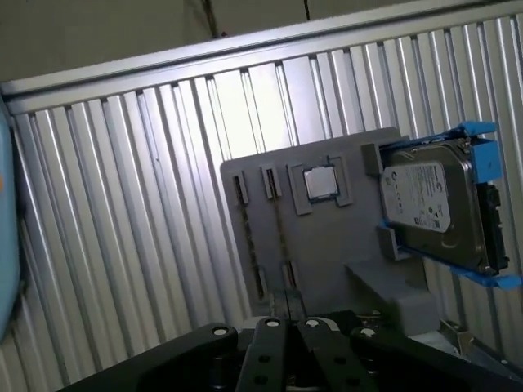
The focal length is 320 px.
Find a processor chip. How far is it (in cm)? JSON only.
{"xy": [319, 182], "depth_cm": 34.9}
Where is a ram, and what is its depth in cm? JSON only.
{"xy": [280, 233], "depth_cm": 36.1}
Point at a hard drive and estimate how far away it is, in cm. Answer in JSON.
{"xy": [429, 209], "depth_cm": 27.3}
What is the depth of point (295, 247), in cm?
36.3
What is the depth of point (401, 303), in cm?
23.6
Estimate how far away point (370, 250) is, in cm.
36.8
